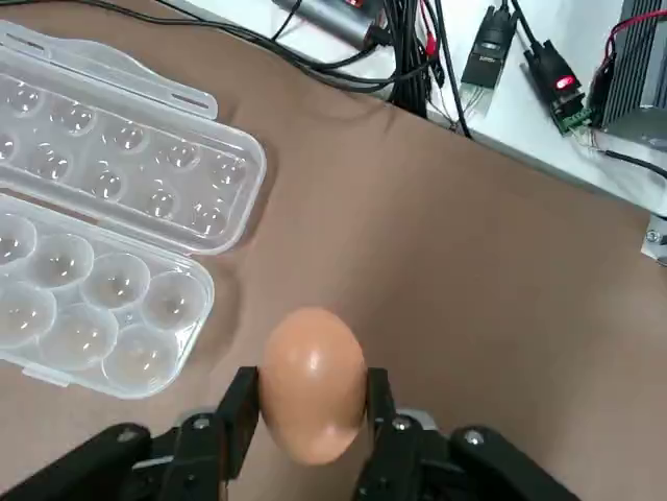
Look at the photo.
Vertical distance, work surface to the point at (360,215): 0.0 cm
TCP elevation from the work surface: 19.0 cm
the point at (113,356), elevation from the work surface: 3.3 cm
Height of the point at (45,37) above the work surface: 0.0 cm
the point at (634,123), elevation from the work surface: 2.6 cm
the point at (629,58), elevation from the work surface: 2.6 cm
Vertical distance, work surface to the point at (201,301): 1.6 cm
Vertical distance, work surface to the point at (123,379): 4.5 cm
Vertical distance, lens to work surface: 35.1 cm
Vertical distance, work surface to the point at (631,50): 2.4 cm
